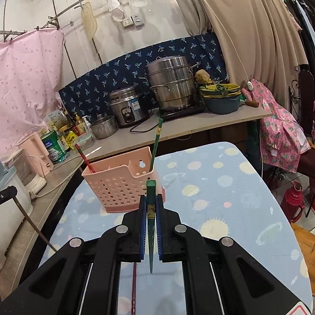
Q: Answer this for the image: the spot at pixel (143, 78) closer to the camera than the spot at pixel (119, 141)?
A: no
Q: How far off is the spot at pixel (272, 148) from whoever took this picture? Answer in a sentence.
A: The distance between the camera and the spot at pixel (272, 148) comes out to 716 millimetres.
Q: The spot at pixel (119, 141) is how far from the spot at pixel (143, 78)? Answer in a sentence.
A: The 3D distance between the spot at pixel (143, 78) and the spot at pixel (119, 141) comes to 598 millimetres.
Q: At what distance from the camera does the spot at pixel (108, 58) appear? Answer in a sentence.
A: Measured from the camera, the spot at pixel (108, 58) is 1054 millimetres away.
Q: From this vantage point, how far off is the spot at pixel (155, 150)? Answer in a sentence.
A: The spot at pixel (155, 150) sits 369 millimetres from the camera.
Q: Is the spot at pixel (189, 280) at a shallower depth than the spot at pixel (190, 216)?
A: yes
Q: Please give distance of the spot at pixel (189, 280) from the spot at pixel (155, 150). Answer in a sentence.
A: The actual distance between the spot at pixel (189, 280) and the spot at pixel (155, 150) is close to 335 millimetres.
